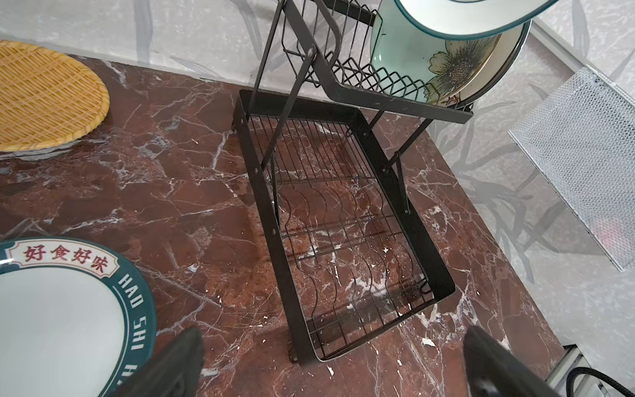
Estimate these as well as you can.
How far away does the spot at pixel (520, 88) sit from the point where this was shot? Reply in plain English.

Relative to the camera, the spot at pixel (520, 88) sits at a depth of 67.6cm.

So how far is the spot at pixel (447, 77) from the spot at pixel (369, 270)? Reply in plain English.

Going straight from the spot at pixel (447, 77) to the spot at pixel (369, 270) covers 30.8cm.

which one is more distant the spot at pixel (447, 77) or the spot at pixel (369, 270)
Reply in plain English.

Looking at the spot at pixel (447, 77) and the spot at pixel (369, 270), the one further back is the spot at pixel (369, 270).

